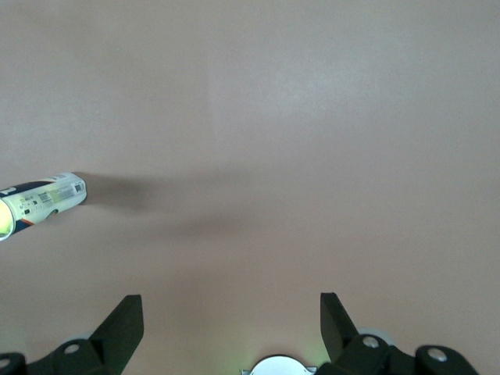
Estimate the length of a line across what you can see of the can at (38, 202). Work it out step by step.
Actual size ≈ 6.8 cm
Edges: (29, 182), (46, 218)
Apparent size = √((46 − 29)² + (218 − 182)²) = 40 px
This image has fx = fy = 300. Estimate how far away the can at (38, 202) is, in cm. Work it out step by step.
Distance = focal length × actual size ÷ apparent size = 300 × 6.8 ÷ 40 = 51.0 cm
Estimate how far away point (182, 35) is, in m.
0.58
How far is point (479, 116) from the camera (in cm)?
59.5
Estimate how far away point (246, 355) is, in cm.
72.4
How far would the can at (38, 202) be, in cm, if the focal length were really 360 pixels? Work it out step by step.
Distance = focal length × actual size ÷ apparent size = 360 × 6.8 ÷ 40 = 61.2 cm
